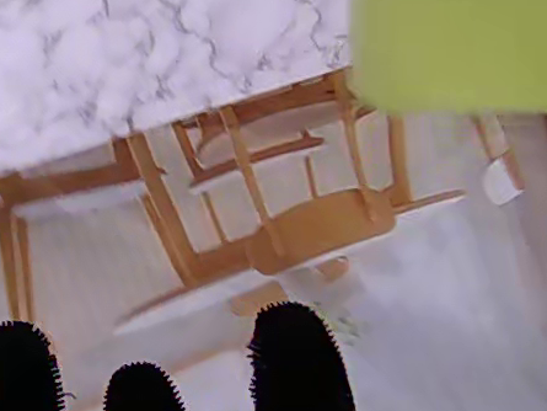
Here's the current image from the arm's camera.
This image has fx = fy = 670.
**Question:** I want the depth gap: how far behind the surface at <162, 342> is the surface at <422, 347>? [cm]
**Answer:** 12.5 cm

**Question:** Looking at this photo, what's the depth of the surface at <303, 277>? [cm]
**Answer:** 68.4 cm

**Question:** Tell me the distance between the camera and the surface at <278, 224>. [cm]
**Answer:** 68.2 cm

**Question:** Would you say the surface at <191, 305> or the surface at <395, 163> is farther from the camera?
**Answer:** the surface at <395, 163>

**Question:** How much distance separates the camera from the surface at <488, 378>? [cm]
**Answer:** 73.9 cm

